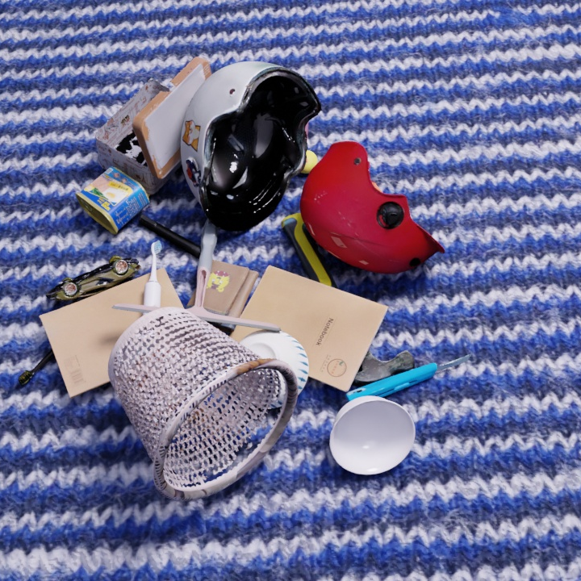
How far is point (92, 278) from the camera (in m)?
1.170
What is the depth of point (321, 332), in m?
1.122
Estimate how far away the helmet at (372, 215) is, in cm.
114.9
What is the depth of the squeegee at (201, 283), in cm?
116.6
